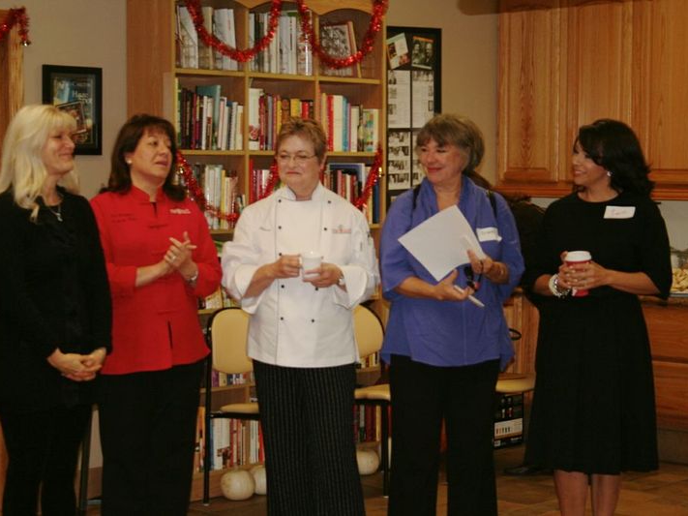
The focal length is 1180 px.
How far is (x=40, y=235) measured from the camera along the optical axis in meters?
3.31

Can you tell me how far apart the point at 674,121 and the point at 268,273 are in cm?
318

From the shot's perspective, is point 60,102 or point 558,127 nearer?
point 60,102

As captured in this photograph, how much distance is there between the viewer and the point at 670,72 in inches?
239

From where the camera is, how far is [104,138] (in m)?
5.21

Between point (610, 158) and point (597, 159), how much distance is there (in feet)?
0.13

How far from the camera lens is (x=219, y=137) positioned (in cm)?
533

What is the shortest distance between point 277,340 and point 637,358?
1179mm

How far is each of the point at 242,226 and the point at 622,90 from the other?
3.10 m

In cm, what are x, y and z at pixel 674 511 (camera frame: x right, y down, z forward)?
(142, 108, 505)

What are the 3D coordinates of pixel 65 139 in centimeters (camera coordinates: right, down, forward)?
(-80, -34, 342)

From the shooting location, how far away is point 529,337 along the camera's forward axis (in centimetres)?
647

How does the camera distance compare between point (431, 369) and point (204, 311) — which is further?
point (204, 311)

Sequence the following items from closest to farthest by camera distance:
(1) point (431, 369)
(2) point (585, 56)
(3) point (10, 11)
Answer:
1. (1) point (431, 369)
2. (3) point (10, 11)
3. (2) point (585, 56)

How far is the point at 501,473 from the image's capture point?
5.73 m

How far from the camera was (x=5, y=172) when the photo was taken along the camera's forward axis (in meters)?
3.37

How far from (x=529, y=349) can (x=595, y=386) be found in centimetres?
261

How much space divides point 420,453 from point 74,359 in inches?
44.9

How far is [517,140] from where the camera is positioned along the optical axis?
6744mm

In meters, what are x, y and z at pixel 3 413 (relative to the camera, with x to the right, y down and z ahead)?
(-0.94, 0.43, 3.28)

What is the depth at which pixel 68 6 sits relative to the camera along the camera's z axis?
5.08m

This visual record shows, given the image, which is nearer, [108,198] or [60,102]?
[108,198]

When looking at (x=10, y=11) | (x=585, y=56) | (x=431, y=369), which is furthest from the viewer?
(x=585, y=56)
